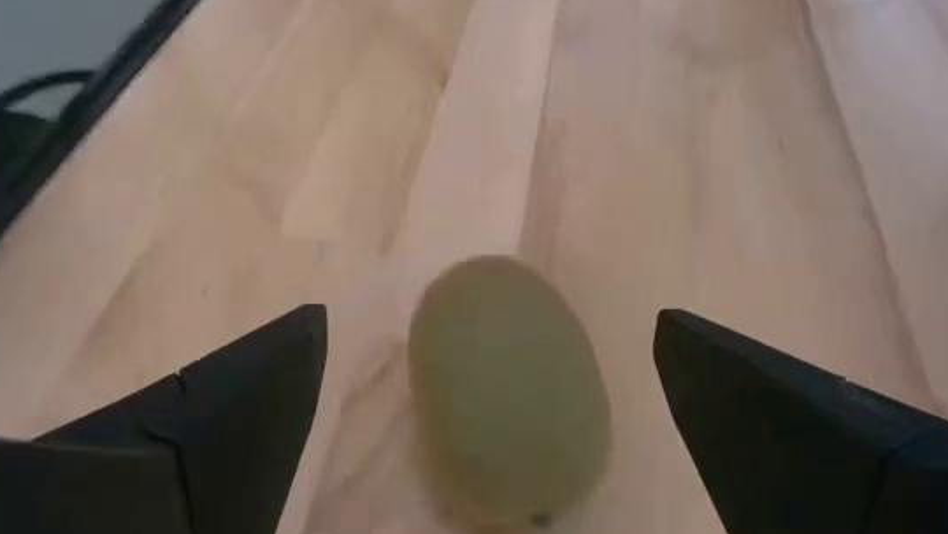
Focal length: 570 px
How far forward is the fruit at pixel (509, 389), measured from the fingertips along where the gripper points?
0.016 metres more.
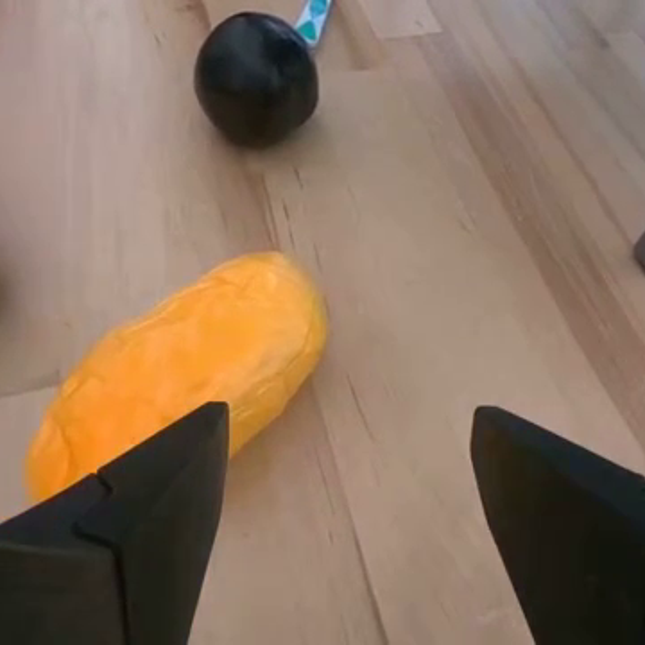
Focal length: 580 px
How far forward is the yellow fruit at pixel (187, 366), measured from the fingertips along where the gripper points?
0.059 metres more.
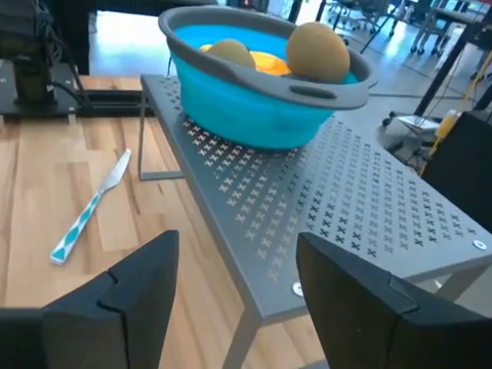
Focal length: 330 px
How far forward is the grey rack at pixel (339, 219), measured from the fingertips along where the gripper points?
0.127 metres more.
